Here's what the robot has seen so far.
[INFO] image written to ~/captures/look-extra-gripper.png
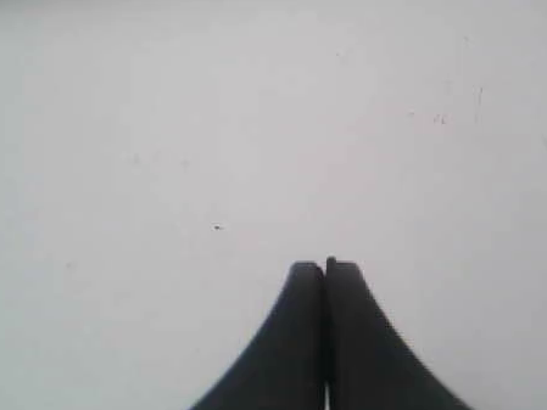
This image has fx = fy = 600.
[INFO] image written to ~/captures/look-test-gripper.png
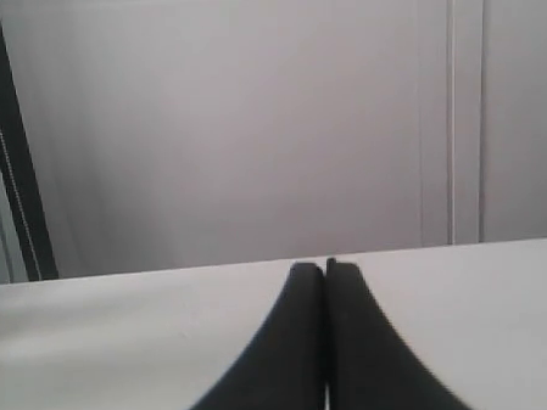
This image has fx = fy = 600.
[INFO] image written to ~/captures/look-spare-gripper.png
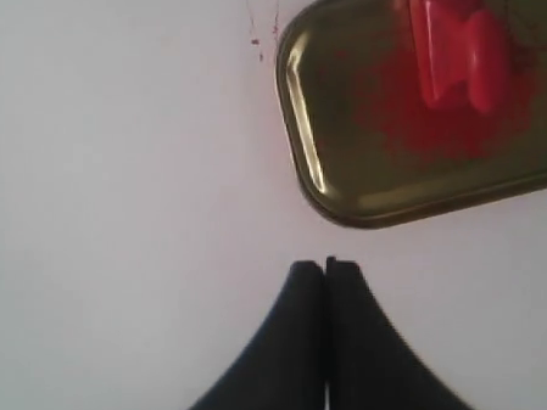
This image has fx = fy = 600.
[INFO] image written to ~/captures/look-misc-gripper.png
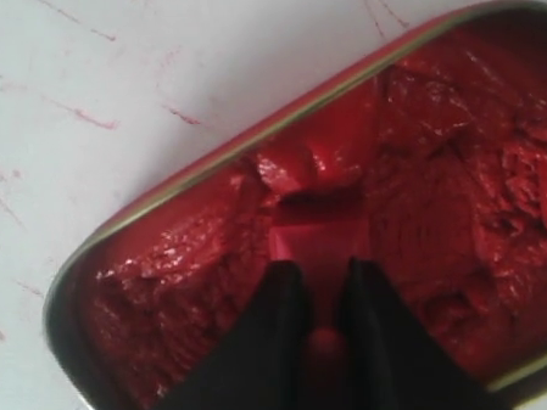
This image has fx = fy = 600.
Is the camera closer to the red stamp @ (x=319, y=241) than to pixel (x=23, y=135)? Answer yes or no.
yes
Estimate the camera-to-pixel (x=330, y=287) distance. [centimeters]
11.4
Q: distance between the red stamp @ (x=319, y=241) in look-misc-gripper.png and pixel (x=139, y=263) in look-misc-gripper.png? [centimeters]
4.5
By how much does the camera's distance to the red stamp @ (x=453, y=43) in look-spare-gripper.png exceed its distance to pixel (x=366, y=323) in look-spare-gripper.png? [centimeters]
8.7
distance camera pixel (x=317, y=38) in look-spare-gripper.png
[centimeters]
19.9
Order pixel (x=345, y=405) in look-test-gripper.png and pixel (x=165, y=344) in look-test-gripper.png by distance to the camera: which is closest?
pixel (x=345, y=405) in look-test-gripper.png
